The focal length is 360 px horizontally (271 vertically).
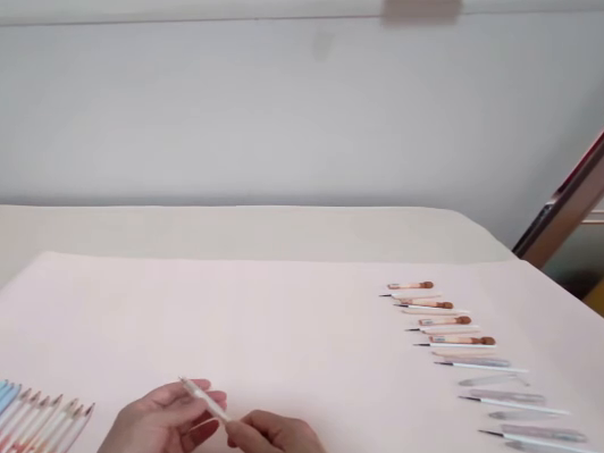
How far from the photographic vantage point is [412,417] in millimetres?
414

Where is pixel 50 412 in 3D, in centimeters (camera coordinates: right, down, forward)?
(-28.0, 28.1, 33.0)

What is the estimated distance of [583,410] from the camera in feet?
1.515

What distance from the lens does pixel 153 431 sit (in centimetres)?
25.0

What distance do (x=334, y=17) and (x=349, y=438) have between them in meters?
0.859

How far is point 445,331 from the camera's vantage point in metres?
0.555

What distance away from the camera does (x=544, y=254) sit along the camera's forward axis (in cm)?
121.1

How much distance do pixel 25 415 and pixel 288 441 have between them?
0.303 metres

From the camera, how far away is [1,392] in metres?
0.342

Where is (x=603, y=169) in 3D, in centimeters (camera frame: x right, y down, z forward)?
(66.4, -16.2, 102.1)

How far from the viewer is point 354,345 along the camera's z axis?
50.3cm

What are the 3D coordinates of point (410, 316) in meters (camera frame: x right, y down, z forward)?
(0.157, 0.184, 0.576)

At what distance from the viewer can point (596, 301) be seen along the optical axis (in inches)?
47.51

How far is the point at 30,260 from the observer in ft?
1.940
